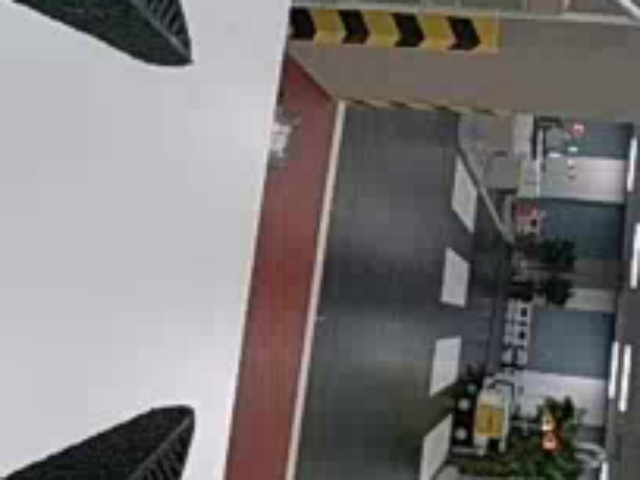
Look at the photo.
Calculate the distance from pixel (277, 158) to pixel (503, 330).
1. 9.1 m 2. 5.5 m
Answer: 1. 9.1 m
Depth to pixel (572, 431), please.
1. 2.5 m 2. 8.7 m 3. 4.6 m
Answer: 2. 8.7 m
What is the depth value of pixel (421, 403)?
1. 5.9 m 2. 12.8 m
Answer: 1. 5.9 m
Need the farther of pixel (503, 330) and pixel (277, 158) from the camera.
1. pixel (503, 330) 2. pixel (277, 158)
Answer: 1. pixel (503, 330)
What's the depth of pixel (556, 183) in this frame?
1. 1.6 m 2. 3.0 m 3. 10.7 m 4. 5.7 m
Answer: 3. 10.7 m
